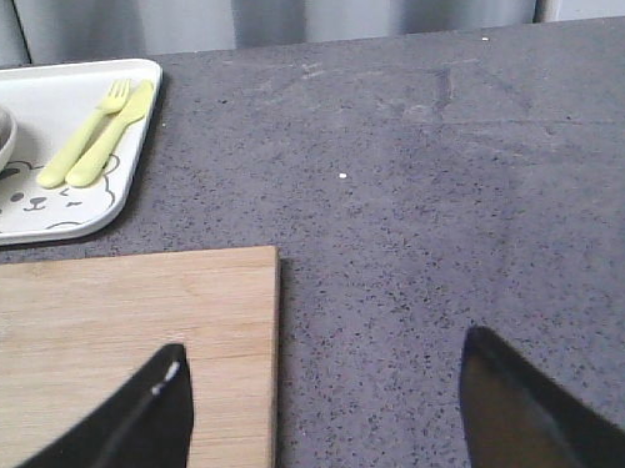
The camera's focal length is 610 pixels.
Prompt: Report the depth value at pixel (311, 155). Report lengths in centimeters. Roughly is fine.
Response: ~49 cm

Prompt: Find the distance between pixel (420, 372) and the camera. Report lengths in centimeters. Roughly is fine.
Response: ~33 cm

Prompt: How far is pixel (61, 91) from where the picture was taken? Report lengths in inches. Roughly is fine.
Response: ~24 in

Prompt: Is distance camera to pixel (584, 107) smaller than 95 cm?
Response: Yes

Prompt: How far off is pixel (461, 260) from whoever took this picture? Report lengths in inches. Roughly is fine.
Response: ~15 in

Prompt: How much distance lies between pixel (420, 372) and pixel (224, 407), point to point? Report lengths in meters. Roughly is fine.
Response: ~0.10 m

